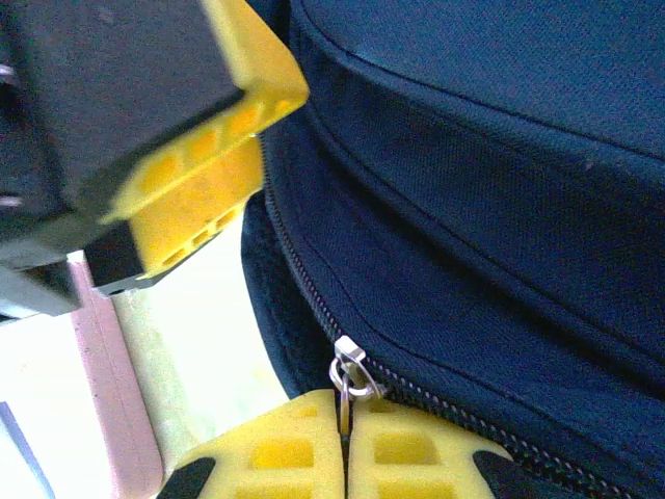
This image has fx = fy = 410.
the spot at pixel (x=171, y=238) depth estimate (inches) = 5.3
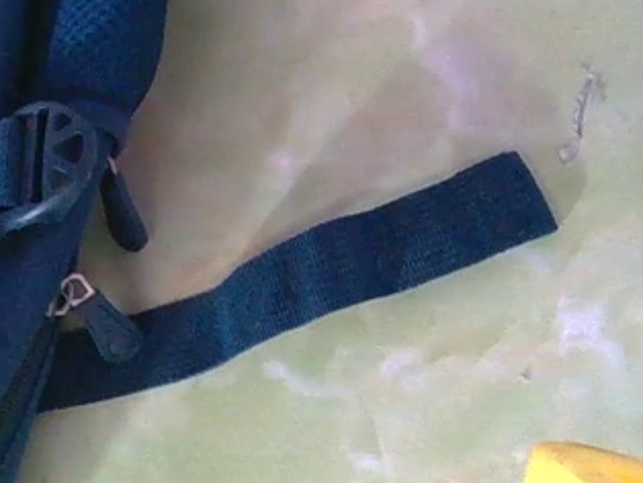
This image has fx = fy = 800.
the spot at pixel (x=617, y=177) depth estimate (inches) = 8.6
